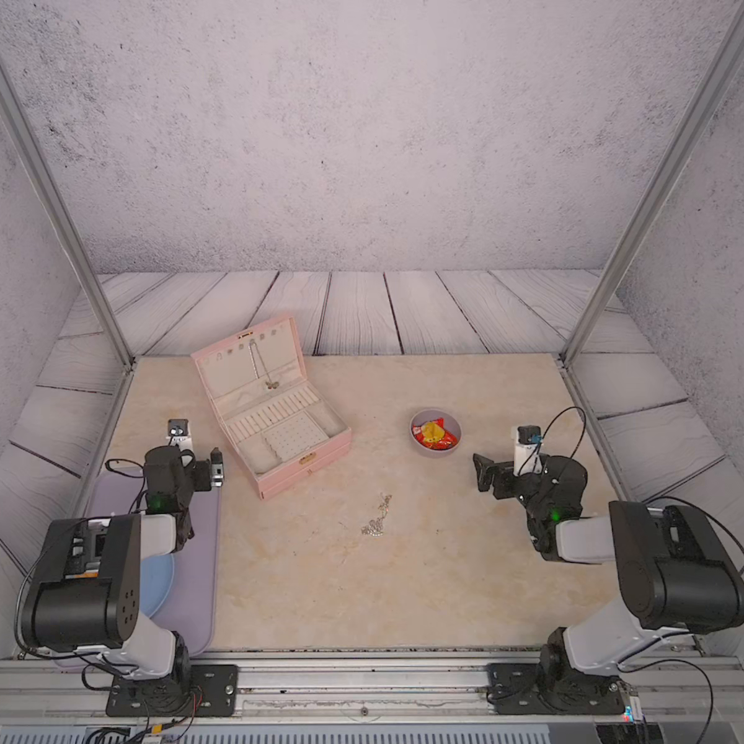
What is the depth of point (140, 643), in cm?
55.7
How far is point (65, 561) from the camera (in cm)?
47.7
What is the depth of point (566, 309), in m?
1.163
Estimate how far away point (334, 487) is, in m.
0.987
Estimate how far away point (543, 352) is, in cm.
126.5
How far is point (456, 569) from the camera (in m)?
0.879
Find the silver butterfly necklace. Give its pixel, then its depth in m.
(253, 345), 0.978 m
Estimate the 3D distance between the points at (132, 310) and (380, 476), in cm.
72.2
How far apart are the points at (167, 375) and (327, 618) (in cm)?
72.8
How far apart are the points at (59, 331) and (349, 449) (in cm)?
66.5
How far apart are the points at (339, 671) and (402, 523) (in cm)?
28.8
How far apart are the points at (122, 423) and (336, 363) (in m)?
0.545
